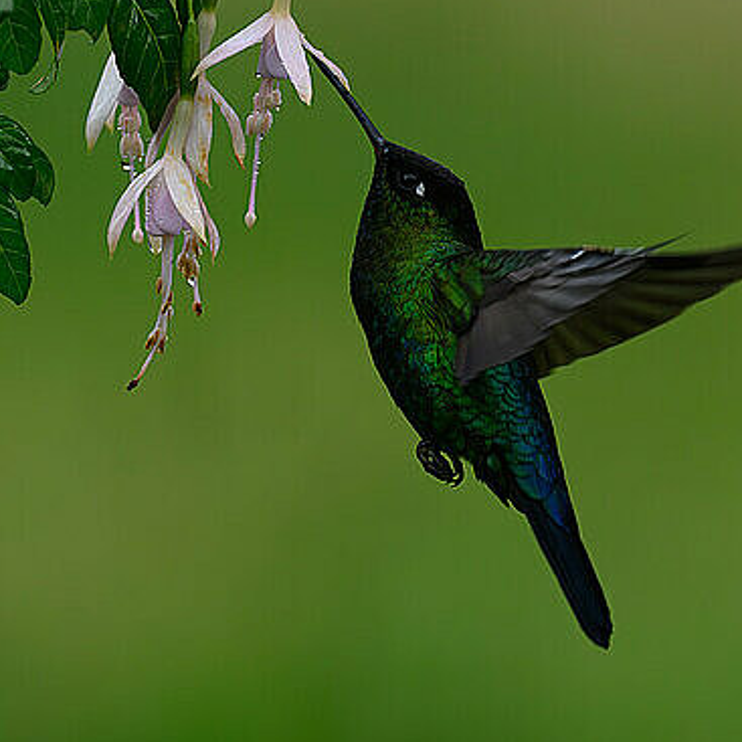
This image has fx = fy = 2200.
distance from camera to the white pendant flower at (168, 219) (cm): 37.6
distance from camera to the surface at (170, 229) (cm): 37.8
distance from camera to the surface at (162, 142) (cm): 38.1
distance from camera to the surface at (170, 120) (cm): 37.9
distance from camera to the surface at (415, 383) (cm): 43.6
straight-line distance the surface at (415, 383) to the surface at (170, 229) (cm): 7.8
